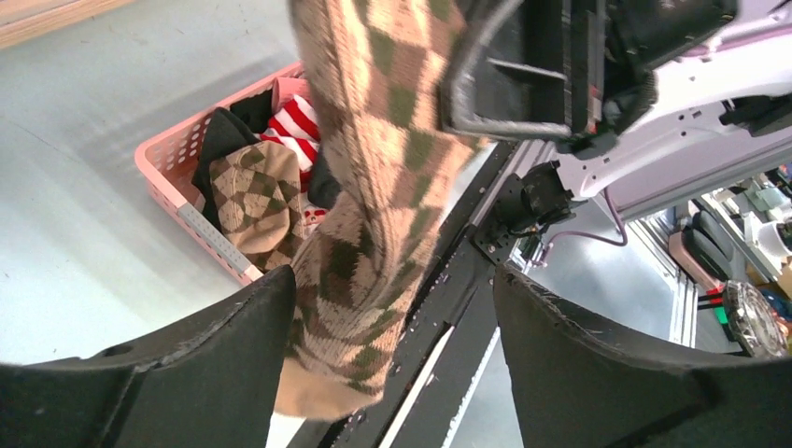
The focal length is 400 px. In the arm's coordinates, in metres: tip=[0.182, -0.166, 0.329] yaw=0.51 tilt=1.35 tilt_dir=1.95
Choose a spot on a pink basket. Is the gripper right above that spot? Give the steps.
Pink basket: at (166, 154)
Where the gripper would land: (237, 361)
Gap right in the picture ≈ -0.104 m
Gap up in the picture ≈ 0.182 m
Picture right, in the arm's axes = (cos(yaw), sin(yaw)) = (cos(0.51), sin(0.51)) = (0.873, 0.488)
Picture up, in the arm's axes = (-sin(yaw), cos(yaw)) = (-0.488, 0.873)
Move = gap right × picture right + gap up × picture up = -0.104 × (0.873, 0.488) + 0.182 × (-0.488, 0.873) = (-0.180, 0.108) m
Goal = tip + move = (0.182, -0.166) + (-0.180, 0.108) = (0.002, -0.058) m
Length of the move = √((-0.180)² + 0.108²) = 0.210 m
Lined up (within 0.02 m)? 0.210 ≥ 0.02, so no
